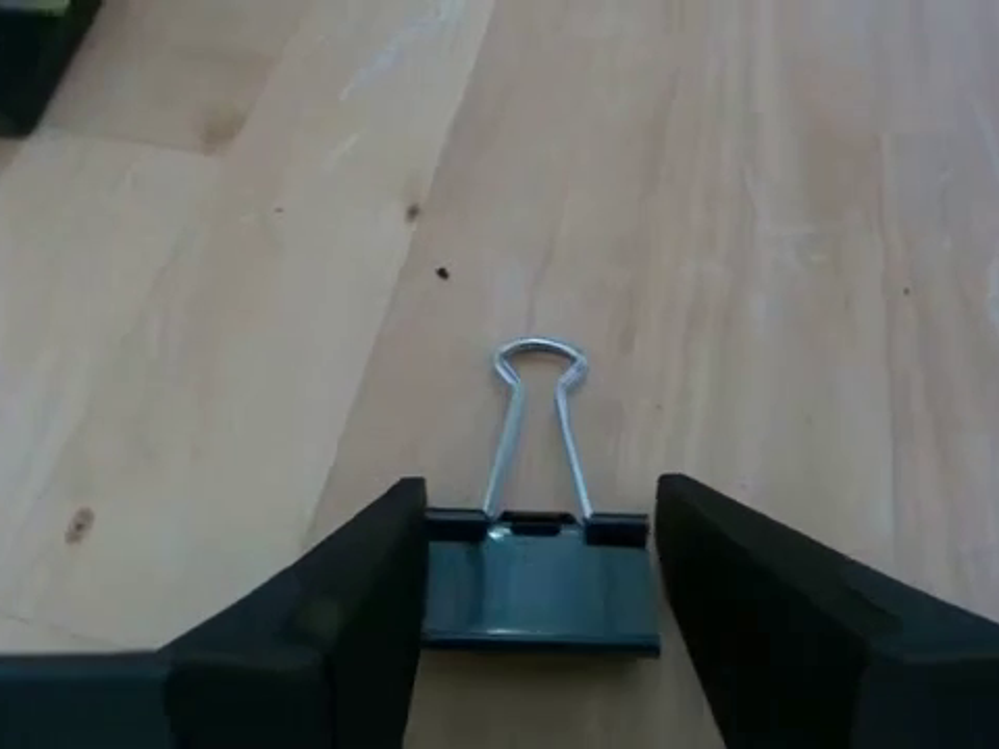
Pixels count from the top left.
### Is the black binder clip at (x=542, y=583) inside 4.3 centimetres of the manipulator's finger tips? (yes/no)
yes

